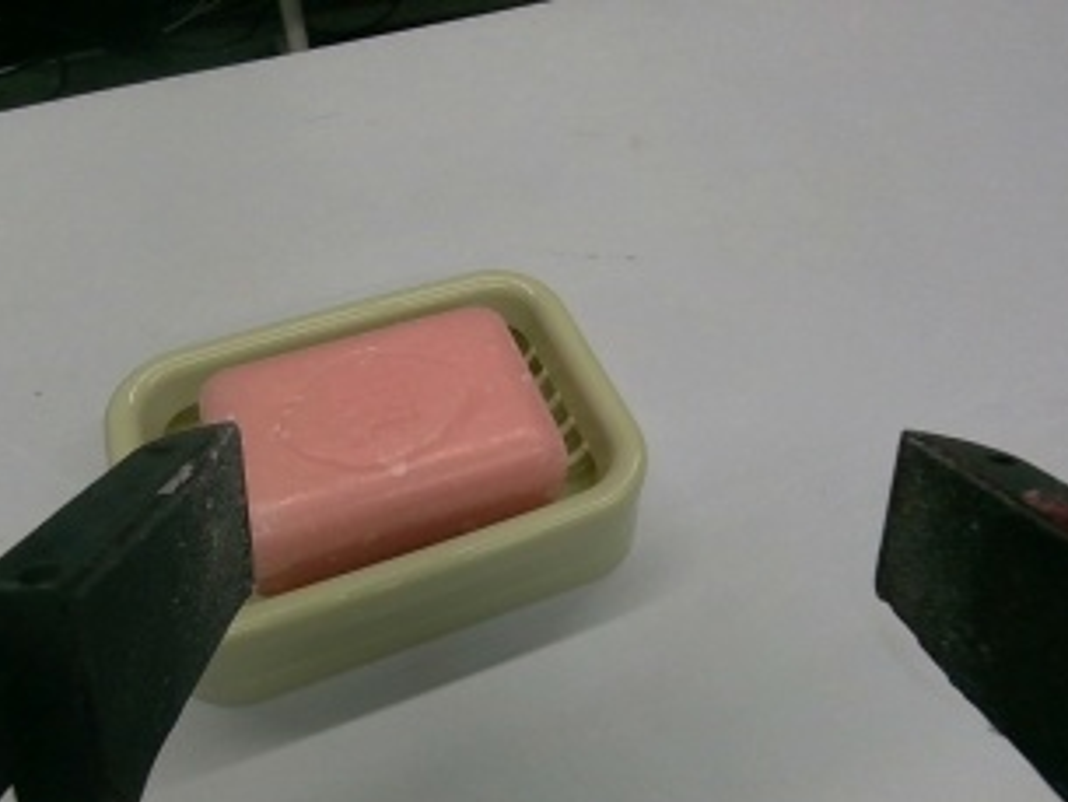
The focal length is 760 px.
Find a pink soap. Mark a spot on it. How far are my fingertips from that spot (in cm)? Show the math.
Where the fingertips would meet: at (555, 471), depth ≈ 11.4 cm
Pink soap: at (404, 450), depth ≈ 16.6 cm
Forward = object depth - fingertip depth = 16.6 - 11.4 = 5.2 cm
Right of the fingertips ≈ -2.8 cm
Down from the fingertips ≈ -0.1 cm
Straight-line distance = √(forward² + right² + down²) = √(5.2² + (-2.8)² + (-0.1)²) = 5.9 cm
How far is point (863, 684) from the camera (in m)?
0.181
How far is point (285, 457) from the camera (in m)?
0.164
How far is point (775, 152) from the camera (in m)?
0.306
